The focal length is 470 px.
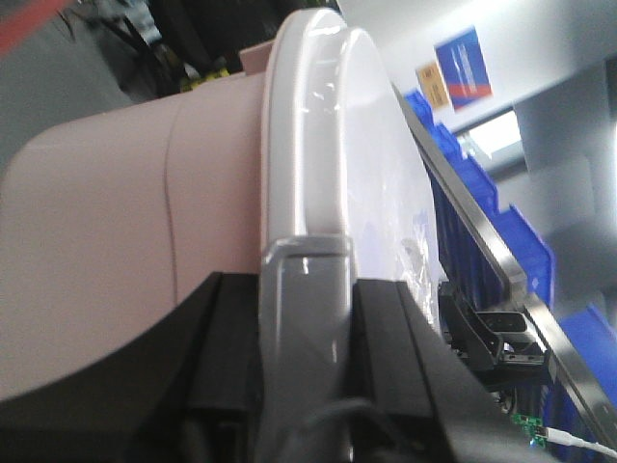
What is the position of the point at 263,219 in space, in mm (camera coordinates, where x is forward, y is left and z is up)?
(105, 7, -2)

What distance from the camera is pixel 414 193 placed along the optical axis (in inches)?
9.68

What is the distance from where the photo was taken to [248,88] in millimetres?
146

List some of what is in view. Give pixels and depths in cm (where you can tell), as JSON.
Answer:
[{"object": "grey handle", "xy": [304, 338], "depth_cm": 9.1}, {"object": "shiny steel rail", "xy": [482, 242]}]

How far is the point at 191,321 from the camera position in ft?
0.282

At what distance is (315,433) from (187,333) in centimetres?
2.8

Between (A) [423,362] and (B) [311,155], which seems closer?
(A) [423,362]

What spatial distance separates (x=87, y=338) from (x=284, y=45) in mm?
99

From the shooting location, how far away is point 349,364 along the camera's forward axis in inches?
3.55

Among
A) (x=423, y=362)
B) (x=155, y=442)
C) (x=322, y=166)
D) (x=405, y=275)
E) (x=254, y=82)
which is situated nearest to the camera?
(x=155, y=442)

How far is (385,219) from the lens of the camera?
182mm

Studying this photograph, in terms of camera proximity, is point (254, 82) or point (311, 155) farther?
point (254, 82)

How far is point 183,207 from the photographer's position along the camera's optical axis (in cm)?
13.1

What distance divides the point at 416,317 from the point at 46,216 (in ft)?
0.380

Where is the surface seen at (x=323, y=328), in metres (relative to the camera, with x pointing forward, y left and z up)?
(0.092, -0.005, -0.023)

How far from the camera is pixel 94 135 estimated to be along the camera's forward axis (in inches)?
6.23

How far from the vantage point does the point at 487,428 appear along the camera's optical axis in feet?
0.212

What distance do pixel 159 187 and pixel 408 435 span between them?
3.82 inches
